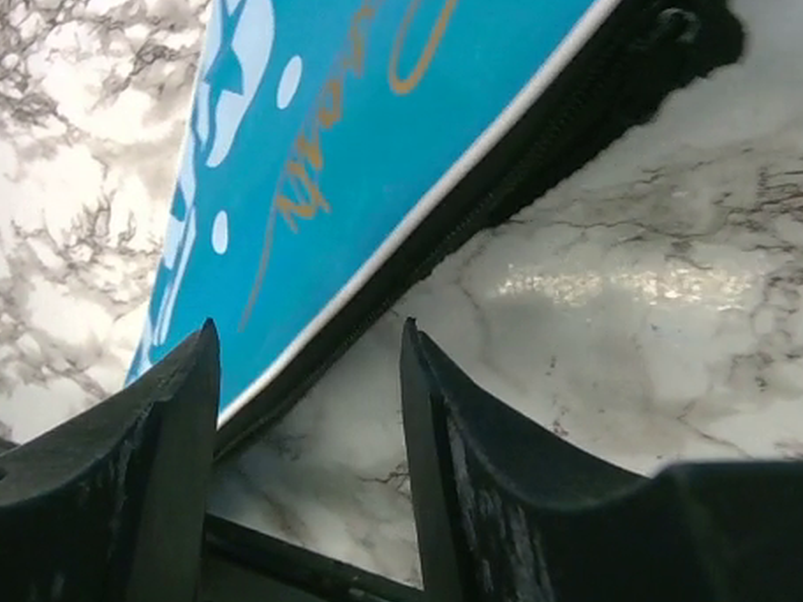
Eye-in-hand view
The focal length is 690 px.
how far left or right do the fingers have to go to be in line with the bag at (456, 9)
Report lengths in cm. Leave out the unit. Positive means right.
Answer:
3.3
Report the depth value at the bag at (456, 9). Report lengths in cm. Leave out the unit.
Answer:
15.0
